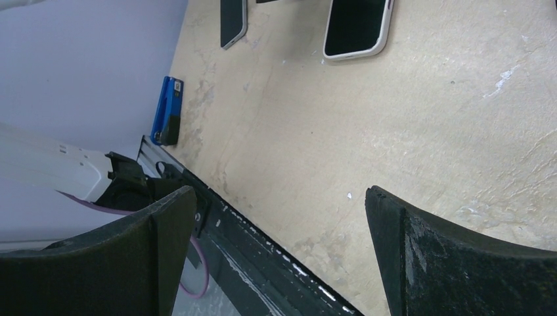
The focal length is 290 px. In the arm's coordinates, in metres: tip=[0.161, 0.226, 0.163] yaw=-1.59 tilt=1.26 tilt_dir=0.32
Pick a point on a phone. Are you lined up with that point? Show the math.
Phone: pixel (356, 32)
Where the gripper would land if lowered straight down: (405, 205)
Gap right in the picture ≈ -0.026 m
Gap up in the picture ≈ 0.182 m
Picture right, in the arm's axes = (cos(yaw), sin(yaw)) = (cos(-1.59), sin(-1.59)) = (-0.019, -1.000)
Picture up, in the arm's axes = (-sin(yaw), cos(yaw)) = (1.000, -0.019)
Move = gap right × picture right + gap up × picture up = -0.026 × (-0.019, -1.000) + 0.182 × (1.000, -0.019) = (0.182, 0.023) m
Goal = tip + move = (0.161, 0.226) + (0.182, 0.023) = (0.343, 0.249) m
Length of the move = √(0.182² + 0.023²) = 0.183 m
Lined up (within 0.02 m)? 0.183 ≥ 0.02, so no
